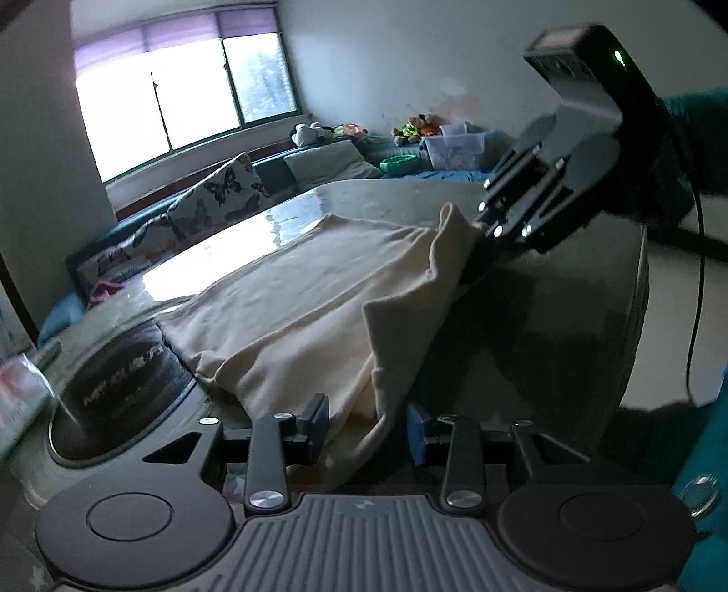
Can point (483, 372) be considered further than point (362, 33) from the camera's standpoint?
No

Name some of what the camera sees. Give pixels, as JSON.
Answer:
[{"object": "bright window", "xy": [182, 96]}]

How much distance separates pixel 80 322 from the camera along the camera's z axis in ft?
1.420

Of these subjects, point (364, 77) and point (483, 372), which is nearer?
point (483, 372)

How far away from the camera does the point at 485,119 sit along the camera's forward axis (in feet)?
6.037

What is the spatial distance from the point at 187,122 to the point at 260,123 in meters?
0.700

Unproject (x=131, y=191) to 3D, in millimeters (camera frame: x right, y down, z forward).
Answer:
(-1757, -957, 1939)

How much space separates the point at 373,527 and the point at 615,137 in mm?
211

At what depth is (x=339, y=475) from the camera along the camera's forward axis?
0.131 metres

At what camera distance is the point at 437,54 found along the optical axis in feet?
5.697

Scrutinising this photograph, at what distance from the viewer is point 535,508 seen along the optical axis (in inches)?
2.08

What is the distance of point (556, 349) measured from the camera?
0.595 ft

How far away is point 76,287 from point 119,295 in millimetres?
1370

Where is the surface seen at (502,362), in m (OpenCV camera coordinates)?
(0.079, 0.025, 0.186)

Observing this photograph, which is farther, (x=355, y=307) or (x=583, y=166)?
(x=355, y=307)

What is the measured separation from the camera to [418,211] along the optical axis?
0.456 meters

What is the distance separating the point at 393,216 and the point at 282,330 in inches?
11.37

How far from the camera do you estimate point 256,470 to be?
72 mm
